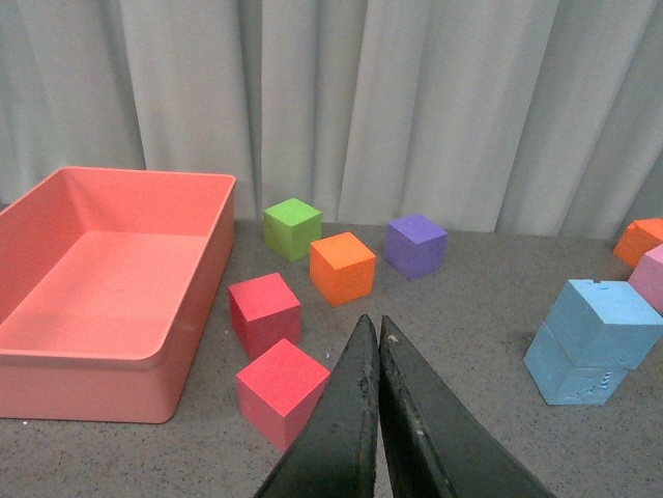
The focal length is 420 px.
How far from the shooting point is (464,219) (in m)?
0.696

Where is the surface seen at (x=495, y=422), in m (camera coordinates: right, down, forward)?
(0.160, 0.162, 0.398)

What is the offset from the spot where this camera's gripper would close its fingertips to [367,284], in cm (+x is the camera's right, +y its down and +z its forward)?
(3.7, 2.0, 43.4)

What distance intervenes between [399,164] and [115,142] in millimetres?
435

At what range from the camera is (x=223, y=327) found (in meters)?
0.484

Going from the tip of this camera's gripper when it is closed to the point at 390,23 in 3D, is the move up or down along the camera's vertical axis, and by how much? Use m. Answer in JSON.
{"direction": "up", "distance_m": 0.303}

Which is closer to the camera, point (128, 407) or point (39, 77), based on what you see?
point (128, 407)

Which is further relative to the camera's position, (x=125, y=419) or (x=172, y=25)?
(x=172, y=25)

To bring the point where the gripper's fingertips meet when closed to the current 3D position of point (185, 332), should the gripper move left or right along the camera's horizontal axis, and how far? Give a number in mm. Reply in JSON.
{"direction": "left", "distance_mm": 148}

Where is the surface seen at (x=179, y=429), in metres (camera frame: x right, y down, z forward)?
(-0.137, 0.158, 0.373)

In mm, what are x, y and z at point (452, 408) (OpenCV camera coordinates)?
(20, 26, 69)

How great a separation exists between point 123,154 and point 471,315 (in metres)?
0.568

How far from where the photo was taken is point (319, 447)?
0.061m

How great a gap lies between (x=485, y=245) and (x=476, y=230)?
0.042 metres

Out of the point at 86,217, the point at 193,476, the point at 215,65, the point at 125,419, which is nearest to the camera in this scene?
the point at 193,476

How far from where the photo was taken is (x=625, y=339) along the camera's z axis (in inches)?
14.24

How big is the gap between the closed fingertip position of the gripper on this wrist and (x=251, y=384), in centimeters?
27.2

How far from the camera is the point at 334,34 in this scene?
546 millimetres

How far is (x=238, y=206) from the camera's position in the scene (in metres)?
0.680

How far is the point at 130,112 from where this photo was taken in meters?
0.616

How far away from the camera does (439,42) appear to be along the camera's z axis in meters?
0.545

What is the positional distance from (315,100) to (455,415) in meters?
0.579

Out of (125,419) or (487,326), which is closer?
(125,419)

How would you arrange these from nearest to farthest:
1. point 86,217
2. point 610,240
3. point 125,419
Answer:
point 125,419, point 86,217, point 610,240

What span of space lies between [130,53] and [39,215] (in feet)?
0.802

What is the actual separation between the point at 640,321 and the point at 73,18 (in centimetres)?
72.1

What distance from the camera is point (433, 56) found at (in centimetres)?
55.7
